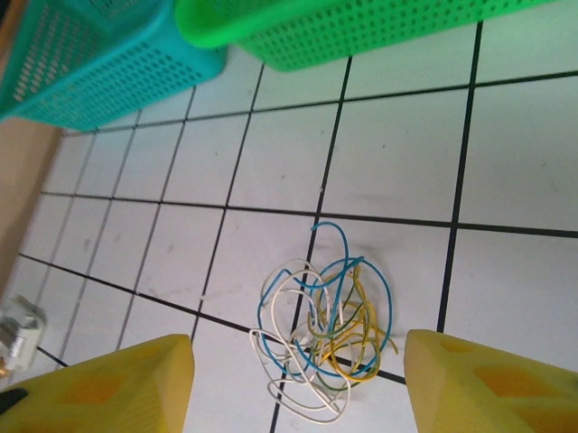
Does the TCP fall short of the green basket located at (292, 33) after 10 centimetres along its heading? Return JSON. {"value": true}
The teal basket located at (93, 60) within 83 centimetres of the fingers' ends? Return JSON. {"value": true}
lateral/vertical alignment correction for the green basket located at (292, 33)
Use cm. Return JSON. Positive means right and down. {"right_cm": 0.0, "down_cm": -7.9}
